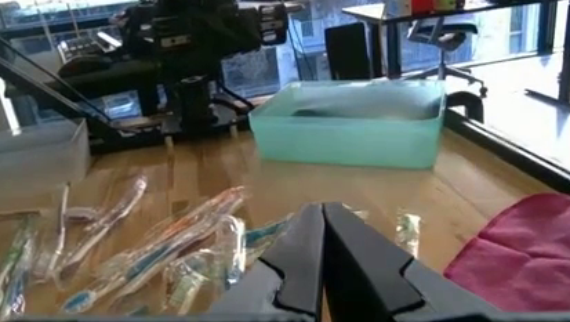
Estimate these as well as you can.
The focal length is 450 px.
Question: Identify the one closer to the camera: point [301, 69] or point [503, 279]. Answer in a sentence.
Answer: Point [301, 69] and point [503, 279] differ in depth, and the closer of them is point [503, 279].

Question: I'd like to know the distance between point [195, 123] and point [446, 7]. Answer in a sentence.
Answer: The distance of point [195, 123] from point [446, 7] is about 2080 millimetres.

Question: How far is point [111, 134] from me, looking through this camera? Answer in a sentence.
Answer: The camera sees point [111, 134] at a depth of 713 millimetres.

